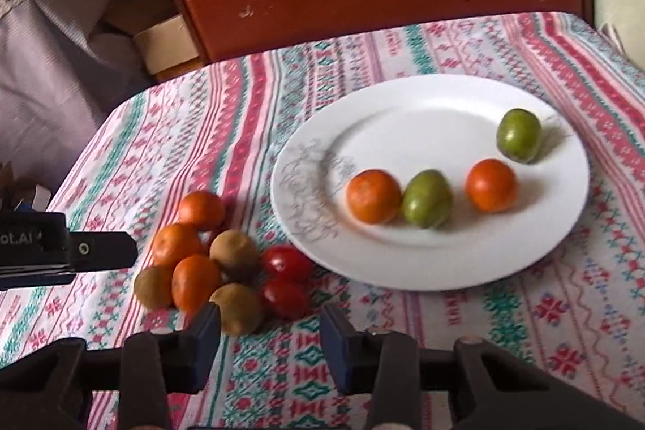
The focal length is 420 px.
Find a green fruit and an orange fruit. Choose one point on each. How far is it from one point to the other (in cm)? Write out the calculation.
Green fruit: pixel (429, 197), depth: about 20.6 cm
Orange fruit: pixel (373, 194), depth: about 21.8 cm
Offset in the image plane: about 2.8 cm
Depth offset = 21.8 - 20.6 = 1.2 cm
Total distance = sqrt(offset in the image plane^2 + depth offset^2) = sqrt(2.8^2 + 1.2^2) = 3.0 cm
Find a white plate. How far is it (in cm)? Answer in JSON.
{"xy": [404, 128], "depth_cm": 29.1}
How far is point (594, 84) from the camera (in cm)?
25.8
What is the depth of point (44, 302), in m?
0.283
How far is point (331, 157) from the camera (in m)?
0.289
